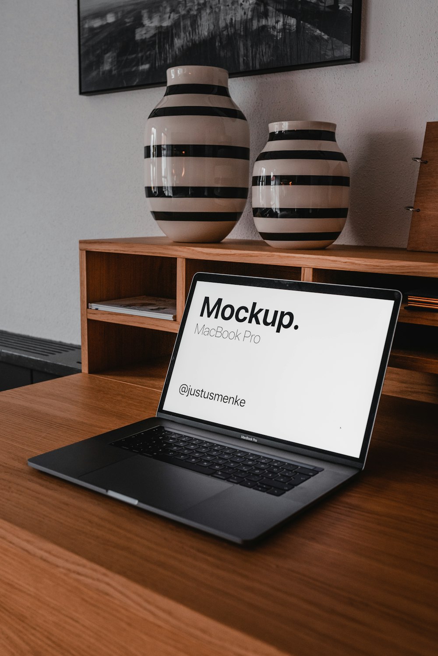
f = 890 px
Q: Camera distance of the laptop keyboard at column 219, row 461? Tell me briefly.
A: Maybe 1.11 metres.
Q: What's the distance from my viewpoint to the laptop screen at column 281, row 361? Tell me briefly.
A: 1.18 metres, roughly.
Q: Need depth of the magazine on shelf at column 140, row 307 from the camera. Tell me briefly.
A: About 1.54 metres from the camera.
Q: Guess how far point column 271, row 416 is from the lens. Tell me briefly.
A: About 1.16 metres.
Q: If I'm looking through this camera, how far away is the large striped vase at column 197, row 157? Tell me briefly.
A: Depth: 1.42 metres.
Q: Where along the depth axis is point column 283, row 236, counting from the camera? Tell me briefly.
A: Depth: 1.38 metres.
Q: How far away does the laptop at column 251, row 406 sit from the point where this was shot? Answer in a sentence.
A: That's 1.18 metres.
